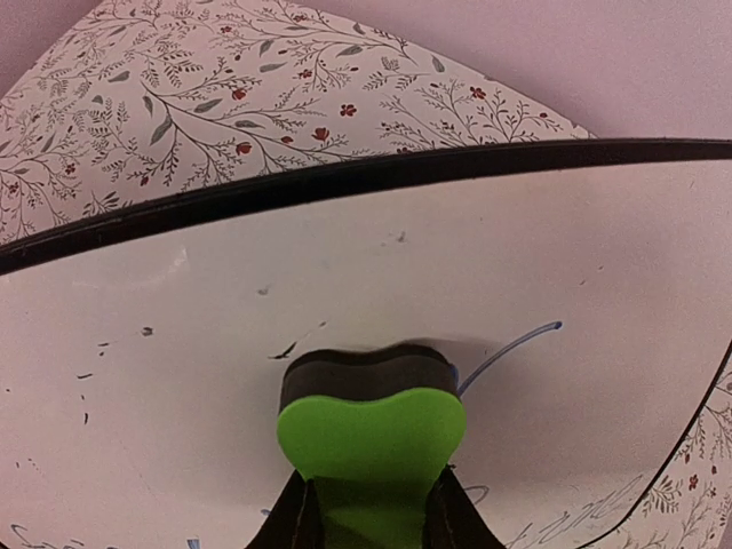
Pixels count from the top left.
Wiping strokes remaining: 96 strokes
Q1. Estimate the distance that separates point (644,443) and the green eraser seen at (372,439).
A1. Roughly 16.6cm in a straight line.

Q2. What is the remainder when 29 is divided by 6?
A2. Five

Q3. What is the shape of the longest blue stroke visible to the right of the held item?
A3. A gently curved line

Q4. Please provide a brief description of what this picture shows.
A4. A black gripper holds a green and dark grey eraser against a black-framed whiteboard bearing scattered pen marks, with floral-patterned fabric visible behind it.

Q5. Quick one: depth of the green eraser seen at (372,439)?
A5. Its depth is about 7.2cm.

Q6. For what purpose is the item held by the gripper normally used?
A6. Wiping away marker ink

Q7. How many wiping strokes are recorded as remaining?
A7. 96 strokes

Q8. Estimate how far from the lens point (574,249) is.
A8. 8.2cm, roughly.

